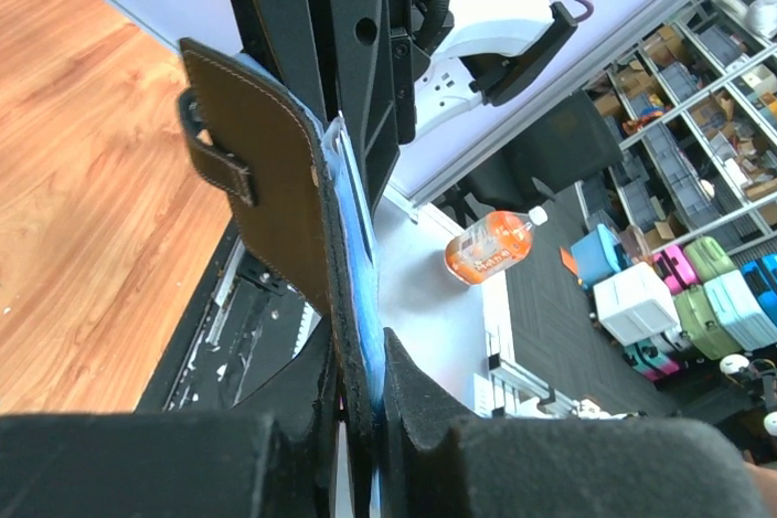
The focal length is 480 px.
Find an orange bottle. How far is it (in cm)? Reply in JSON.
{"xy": [491, 247], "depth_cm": 88.9}
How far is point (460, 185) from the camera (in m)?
2.61
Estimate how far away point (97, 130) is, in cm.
56.9
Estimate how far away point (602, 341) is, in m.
3.67
